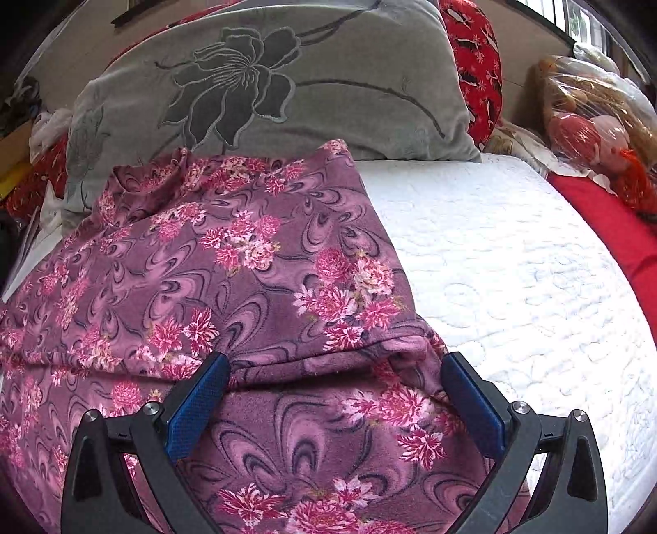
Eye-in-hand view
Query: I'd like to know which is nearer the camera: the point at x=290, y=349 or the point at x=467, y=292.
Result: point at x=290, y=349
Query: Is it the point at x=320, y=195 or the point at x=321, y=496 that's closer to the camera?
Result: point at x=321, y=496
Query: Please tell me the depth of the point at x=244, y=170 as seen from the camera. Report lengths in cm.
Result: 23.2
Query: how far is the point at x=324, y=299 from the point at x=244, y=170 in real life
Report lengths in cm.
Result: 17.8
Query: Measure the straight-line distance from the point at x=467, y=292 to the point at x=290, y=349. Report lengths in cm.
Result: 11.2
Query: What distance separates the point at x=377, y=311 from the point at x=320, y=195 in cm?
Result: 10.4
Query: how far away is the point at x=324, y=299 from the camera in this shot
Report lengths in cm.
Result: 13.6
